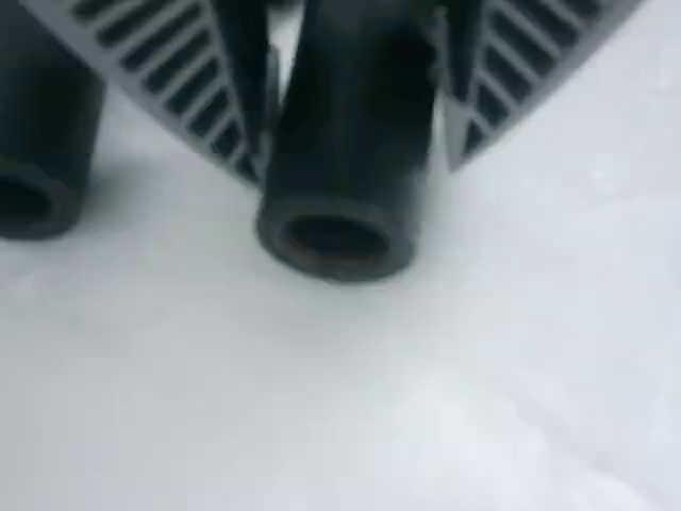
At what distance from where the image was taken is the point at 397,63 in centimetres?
9.3

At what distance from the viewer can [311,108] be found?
91 mm

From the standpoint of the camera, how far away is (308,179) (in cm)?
8.8

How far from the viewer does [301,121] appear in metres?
0.091

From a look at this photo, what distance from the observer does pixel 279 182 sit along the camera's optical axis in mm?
90

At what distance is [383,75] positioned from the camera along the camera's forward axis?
91 millimetres

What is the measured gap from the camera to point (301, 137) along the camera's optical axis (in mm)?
90

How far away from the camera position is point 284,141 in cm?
9.2

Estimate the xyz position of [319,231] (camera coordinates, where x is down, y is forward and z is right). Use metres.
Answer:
(-0.006, 0.110, -0.007)

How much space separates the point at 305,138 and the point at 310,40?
0.81 inches

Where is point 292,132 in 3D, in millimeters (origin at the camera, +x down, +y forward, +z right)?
(-24, 92, -11)

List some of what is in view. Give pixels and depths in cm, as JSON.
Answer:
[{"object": "black sleeve", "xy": [341, 203], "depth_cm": 8.8}]
